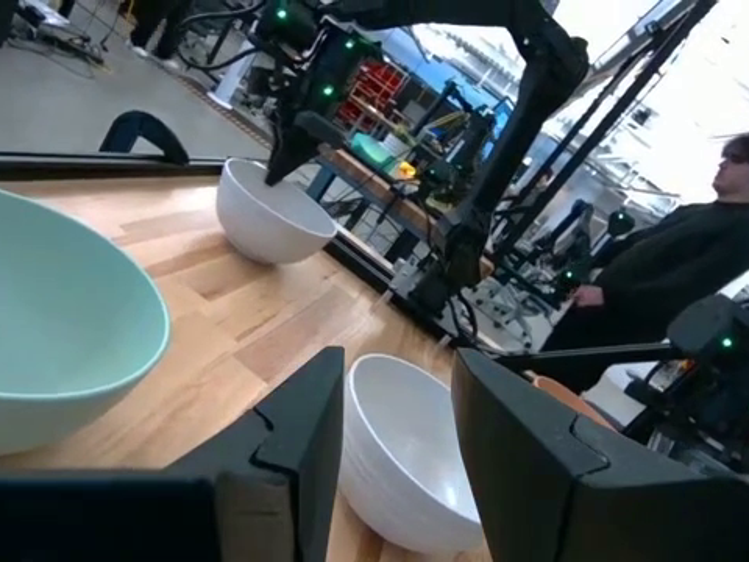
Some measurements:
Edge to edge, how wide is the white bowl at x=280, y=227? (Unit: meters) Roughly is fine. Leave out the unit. 0.13
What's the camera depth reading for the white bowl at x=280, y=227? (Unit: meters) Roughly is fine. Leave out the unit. 0.56
